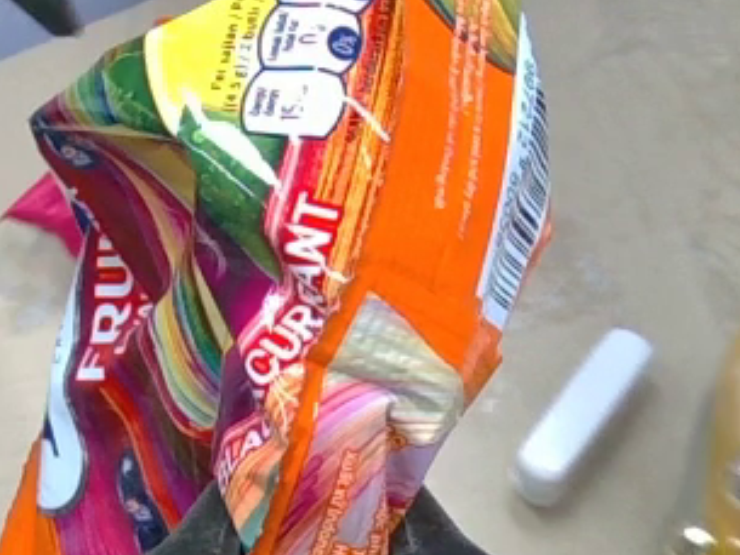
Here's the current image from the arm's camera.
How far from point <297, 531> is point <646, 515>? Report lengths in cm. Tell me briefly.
Roughly 45.9 centimetres.
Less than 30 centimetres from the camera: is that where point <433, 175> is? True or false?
true
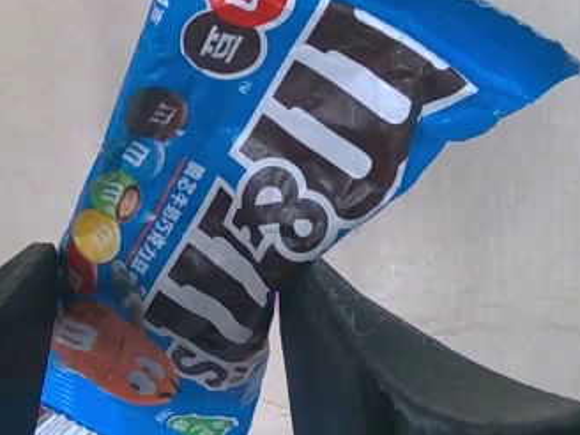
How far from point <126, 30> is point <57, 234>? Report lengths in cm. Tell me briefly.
Roughly 8.2 centimetres.
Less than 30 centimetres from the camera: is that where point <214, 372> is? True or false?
true
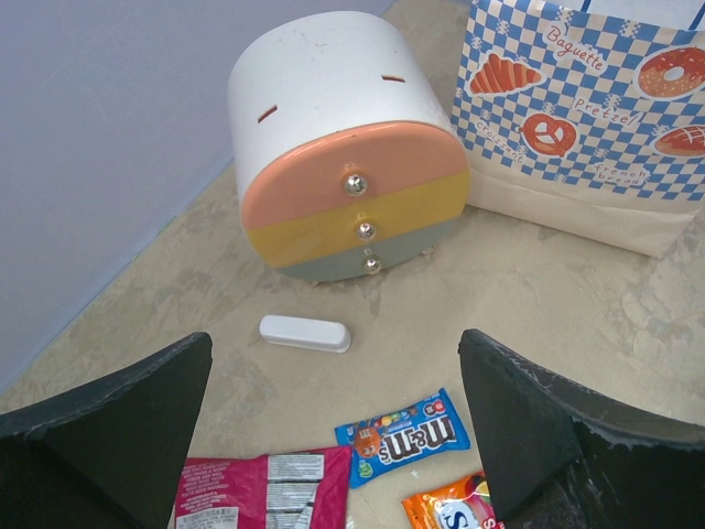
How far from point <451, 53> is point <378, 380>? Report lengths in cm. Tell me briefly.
Roughly 56.2 centimetres.
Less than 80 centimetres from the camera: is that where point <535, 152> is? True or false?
true
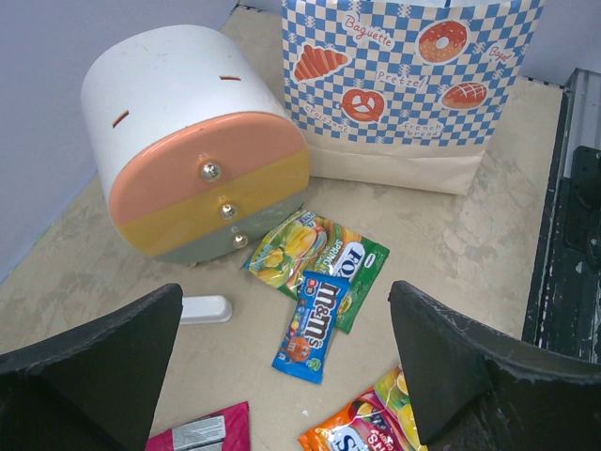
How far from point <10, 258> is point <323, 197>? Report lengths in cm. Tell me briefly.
Roughly 48.7 centimetres.
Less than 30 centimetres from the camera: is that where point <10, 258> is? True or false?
false
